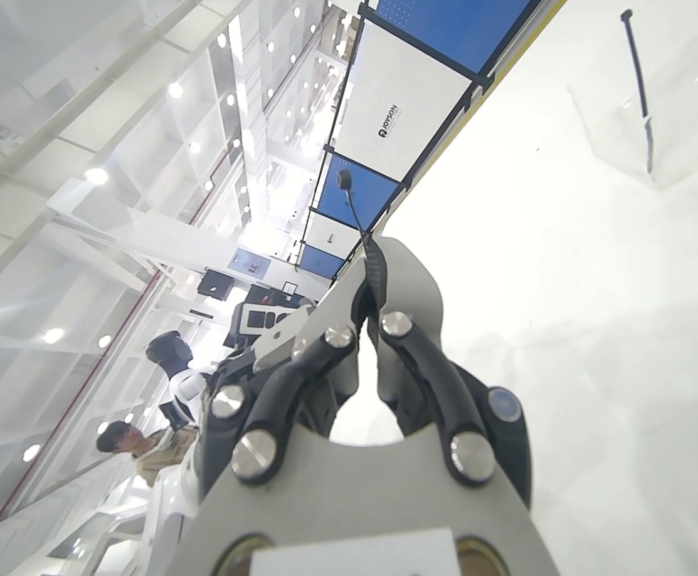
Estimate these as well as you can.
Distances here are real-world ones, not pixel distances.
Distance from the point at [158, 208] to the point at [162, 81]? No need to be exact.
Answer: Around 1.8 m, point to point.
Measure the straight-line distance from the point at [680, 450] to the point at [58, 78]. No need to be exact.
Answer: 4.9 m
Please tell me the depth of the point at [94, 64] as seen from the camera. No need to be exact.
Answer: The camera is 3.3 m from the point at [94, 64].
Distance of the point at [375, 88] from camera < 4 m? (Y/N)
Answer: Y
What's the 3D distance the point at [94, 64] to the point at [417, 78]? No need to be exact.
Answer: Close to 3.9 m.
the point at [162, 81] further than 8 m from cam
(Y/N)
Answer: N
